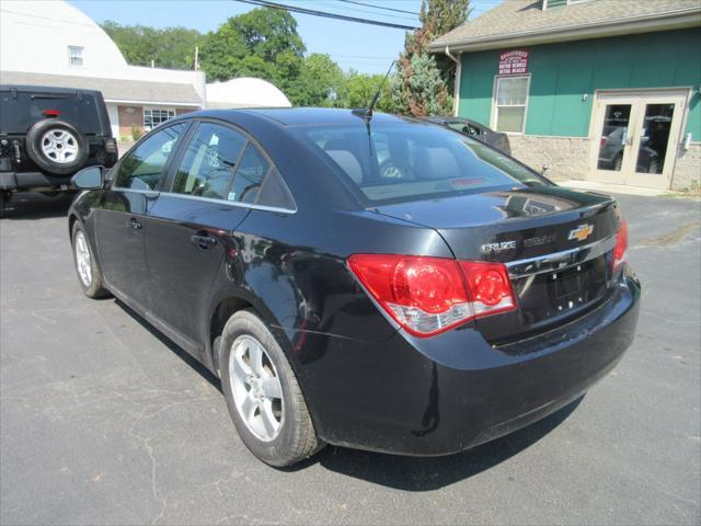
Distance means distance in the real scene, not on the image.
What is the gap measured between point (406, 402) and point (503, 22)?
1624 centimetres

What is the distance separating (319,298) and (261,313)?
0.38 meters

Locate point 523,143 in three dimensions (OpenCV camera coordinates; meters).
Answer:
(4.82, -3.35, 15.19)

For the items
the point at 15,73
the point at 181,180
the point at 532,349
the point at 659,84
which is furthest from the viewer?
the point at 15,73

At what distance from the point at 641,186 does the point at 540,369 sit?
41.2 feet

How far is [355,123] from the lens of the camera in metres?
3.09

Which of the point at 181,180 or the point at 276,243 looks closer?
the point at 276,243

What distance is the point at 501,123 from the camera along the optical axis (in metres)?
15.8

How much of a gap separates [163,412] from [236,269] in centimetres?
110

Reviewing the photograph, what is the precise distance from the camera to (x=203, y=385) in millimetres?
3365

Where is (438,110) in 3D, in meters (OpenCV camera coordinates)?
(2.78, -4.81, 17.14)

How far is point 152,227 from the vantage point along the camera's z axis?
3314mm

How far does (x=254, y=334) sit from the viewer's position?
2447 mm

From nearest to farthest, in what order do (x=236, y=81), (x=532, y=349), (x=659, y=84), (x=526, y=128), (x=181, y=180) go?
(x=532, y=349)
(x=181, y=180)
(x=659, y=84)
(x=526, y=128)
(x=236, y=81)

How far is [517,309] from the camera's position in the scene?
209cm

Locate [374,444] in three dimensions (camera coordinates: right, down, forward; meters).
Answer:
(0.09, 0.71, 2.14)

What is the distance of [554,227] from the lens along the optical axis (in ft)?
7.15

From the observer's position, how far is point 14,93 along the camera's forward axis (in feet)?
26.8

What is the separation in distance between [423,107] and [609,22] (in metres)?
6.37

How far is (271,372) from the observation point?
249 cm

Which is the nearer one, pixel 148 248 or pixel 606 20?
pixel 148 248

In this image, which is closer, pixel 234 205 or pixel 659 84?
pixel 234 205

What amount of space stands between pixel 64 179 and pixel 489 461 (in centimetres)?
817
